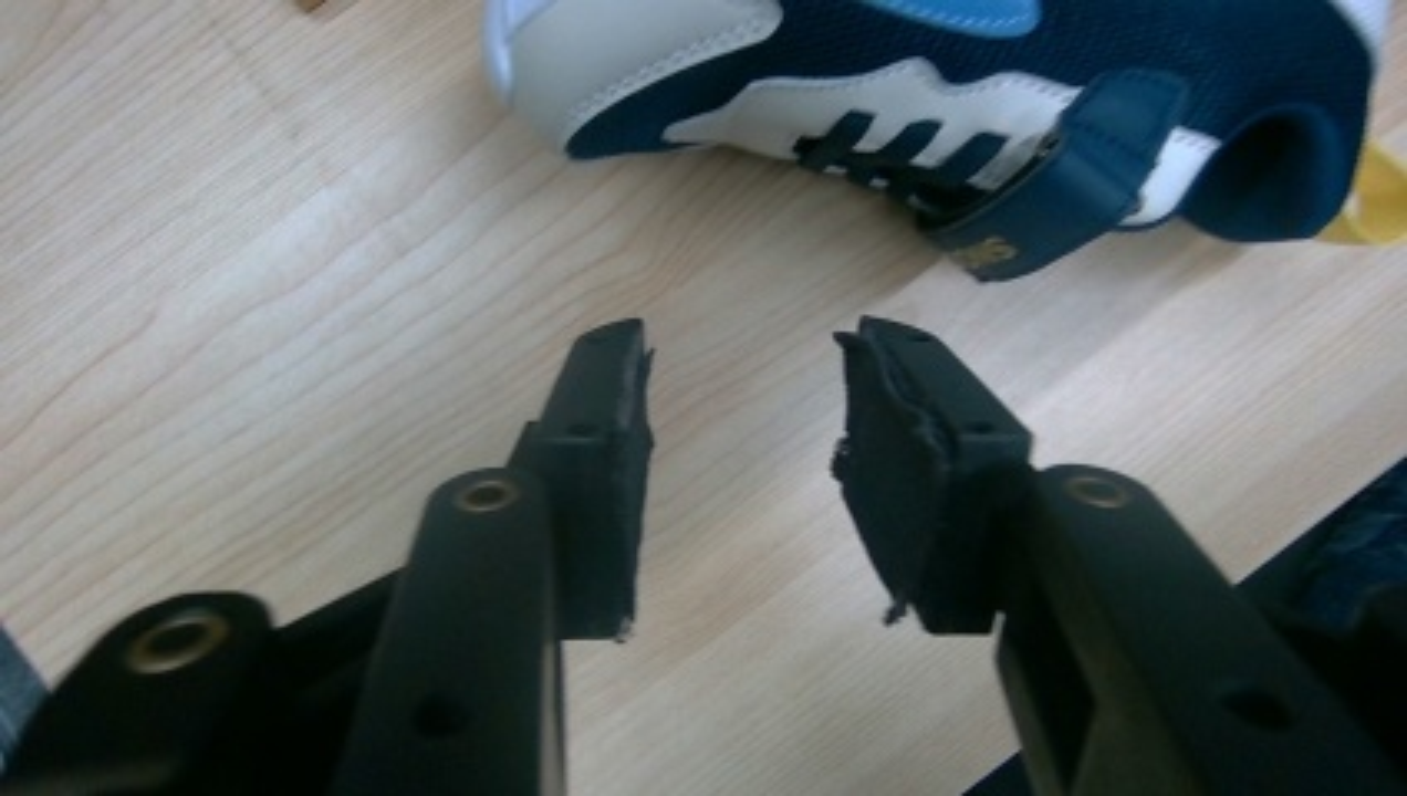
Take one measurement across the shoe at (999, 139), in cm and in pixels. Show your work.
Actual size ~ 17.8 cm
Opposite edges: (552, 139), (1362, 139)
Size in the image = 1362 - 552 = 810 px
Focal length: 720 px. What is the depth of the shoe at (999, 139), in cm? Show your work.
Distance from the camera = focal length * actual size / size in the image = 720 * 17.8 / 810 = 15.8 cm
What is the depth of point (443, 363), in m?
0.213
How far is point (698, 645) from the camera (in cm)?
21.5
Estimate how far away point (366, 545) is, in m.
0.212
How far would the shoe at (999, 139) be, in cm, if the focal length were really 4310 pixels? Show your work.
Distance from the camera = focal length * actual size / size in the image = 4310 * 17.8 / 810 = 94.7 cm
